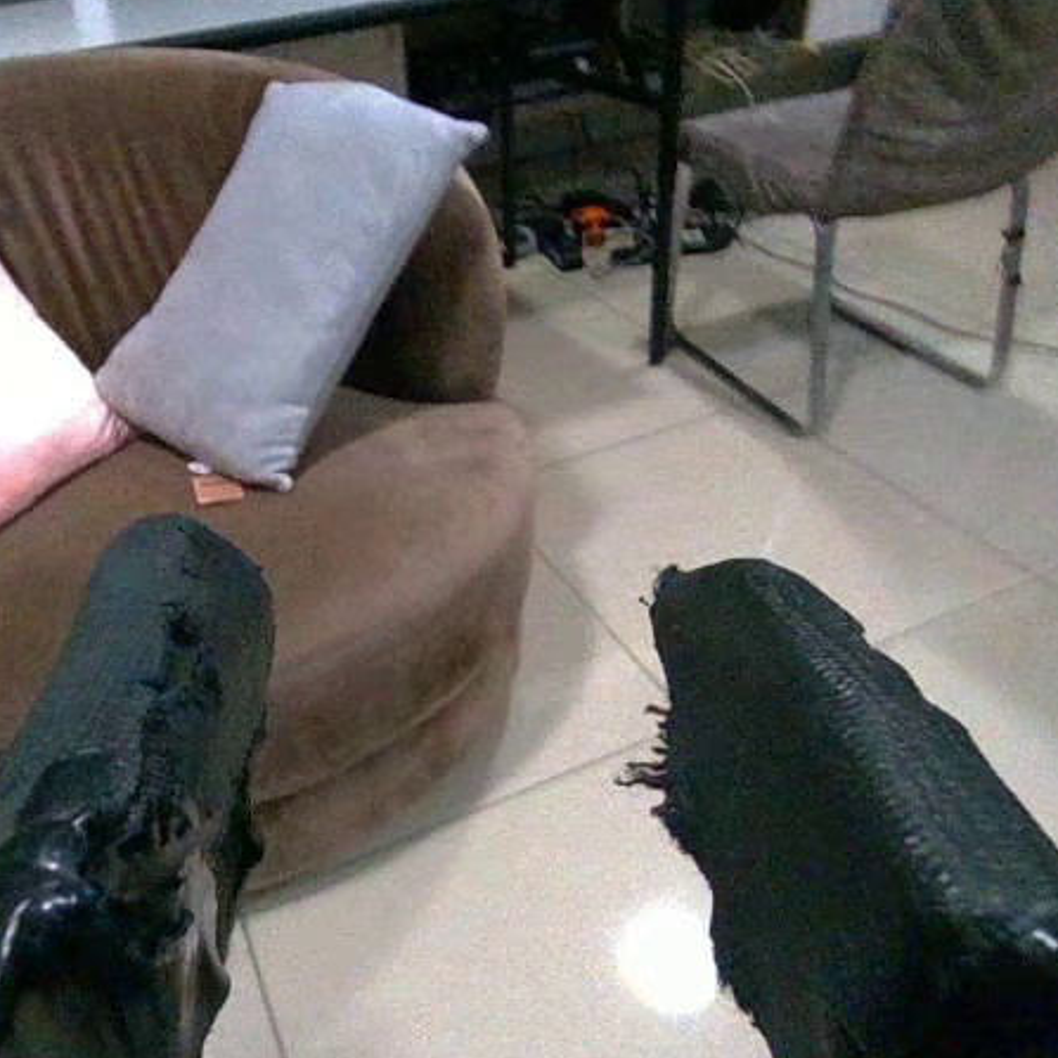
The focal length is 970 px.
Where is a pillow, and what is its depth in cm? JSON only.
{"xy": [242, 346], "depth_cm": 88.5}
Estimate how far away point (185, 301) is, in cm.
93.5
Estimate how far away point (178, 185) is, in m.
1.098
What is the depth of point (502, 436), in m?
1.004
